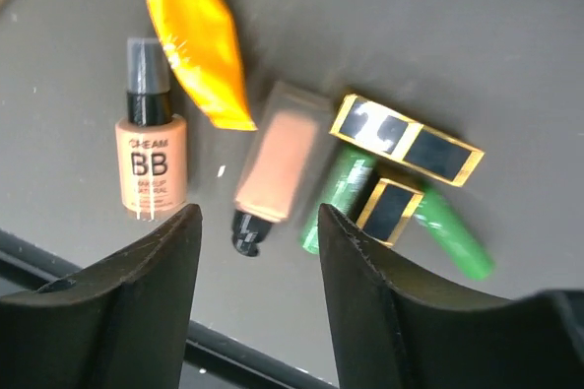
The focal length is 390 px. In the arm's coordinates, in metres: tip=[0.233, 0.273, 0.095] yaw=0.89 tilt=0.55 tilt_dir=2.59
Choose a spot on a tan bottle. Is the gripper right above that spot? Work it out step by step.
Tan bottle: pixel (279, 157)
Going straight down, the gripper lands at: (268, 165)
Gap right in the picture ≈ 0.005 m
Gap up in the picture ≈ 0.004 m
Picture right, in the arm's axes = (cos(yaw), sin(yaw)) = (cos(0.89), sin(0.89)) = (0.629, 0.777)
Picture up, in the arm's axes = (-sin(yaw), cos(yaw)) = (-0.777, 0.629)
Move = gap right · picture right + gap up · picture up = 0.005 · (0.629, 0.777) + 0.004 · (-0.777, 0.629) = (0.000, 0.006) m
Target = tip + move = (0.233, 0.273) + (0.000, 0.006) = (0.233, 0.279) m
Length of the move = √(0.000² + 0.006²) = 0.006 m
Lined up (within 0.02 m)? 0.006 < 0.02, so yes
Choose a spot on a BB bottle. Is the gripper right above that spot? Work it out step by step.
BB bottle: pixel (151, 161)
Going straight down, the gripper lands at: (268, 165)
Gap right in the picture ≈ -0.060 m
Gap up in the picture ≈ 0.001 m
Picture right, in the arm's axes = (cos(yaw), sin(yaw)) = (cos(0.89), sin(0.89)) = (0.629, 0.777)
Picture up, in the arm's axes = (-sin(yaw), cos(yaw)) = (-0.777, 0.629)
Move = gap right · picture right + gap up · picture up = -0.060 · (0.629, 0.777) + 0.001 · (-0.777, 0.629) = (-0.039, -0.046) m
Target = tip + move = (0.233, 0.273) + (-0.039, -0.046) = (0.194, 0.227) m
Length of the move = √((-0.039)² + (-0.046)²) = 0.060 m
Lined up (within 0.02 m)? 0.060 ≥ 0.02, so no
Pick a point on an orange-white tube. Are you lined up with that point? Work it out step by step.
Orange-white tube: pixel (195, 42)
Going straight down, the gripper lands at: (268, 165)
Gap right in the picture ≈ -0.035 m
Gap up in the picture ≈ 0.061 m
Picture right, in the arm's axes = (cos(yaw), sin(yaw)) = (cos(0.89), sin(0.89)) = (0.629, 0.777)
Picture up, in the arm's axes = (-sin(yaw), cos(yaw)) = (-0.777, 0.629)
Move = gap right · picture right + gap up · picture up = -0.035 · (0.629, 0.777) + 0.061 · (-0.777, 0.629) = (-0.069, 0.011) m
Target = tip + move = (0.233, 0.273) + (-0.069, 0.011) = (0.164, 0.284) m
Length of the move = √((-0.069)² + 0.011²) = 0.070 m
Lined up (within 0.02 m)? 0.070 ≥ 0.02, so no
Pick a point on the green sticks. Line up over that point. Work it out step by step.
Green sticks: pixel (452, 234)
Going straight down, the gripper lands at: (268, 165)
Gap right in the picture ≈ 0.106 m
Gap up in the picture ≈ -0.044 m
Picture right, in the arm's axes = (cos(yaw), sin(yaw)) = (cos(0.89), sin(0.89)) = (0.629, 0.777)
Picture up, in the arm's axes = (-sin(yaw), cos(yaw)) = (-0.777, 0.629)
Move = gap right · picture right + gap up · picture up = 0.106 · (0.629, 0.777) + (-0.044) · (-0.777, 0.629) = (0.101, 0.055) m
Target = tip + move = (0.233, 0.273) + (0.101, 0.055) = (0.334, 0.328) m
Length of the move = √(0.101² + 0.055²) = 0.115 m
Already lined up (within 0.02 m)? 0.115 ≥ 0.02, so no
